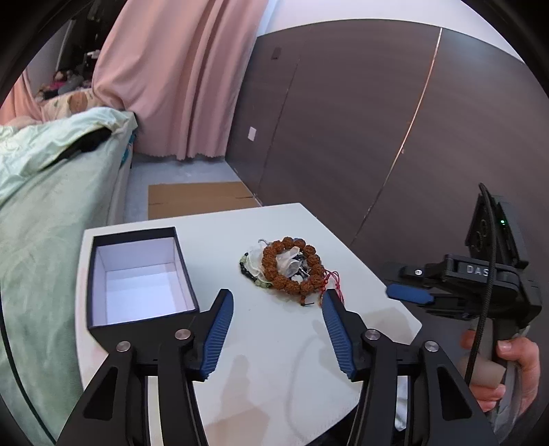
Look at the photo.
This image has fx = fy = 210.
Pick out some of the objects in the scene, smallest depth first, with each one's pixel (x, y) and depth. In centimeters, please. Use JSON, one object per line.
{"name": "black open box", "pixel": [135, 276], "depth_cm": 21.2}
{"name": "brown wooden bead bracelet", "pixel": [315, 281], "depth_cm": 25.9}
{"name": "red string bracelet", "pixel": [334, 275], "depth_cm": 31.4}
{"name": "cardboard sheet", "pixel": [165, 201], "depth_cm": 107.5}

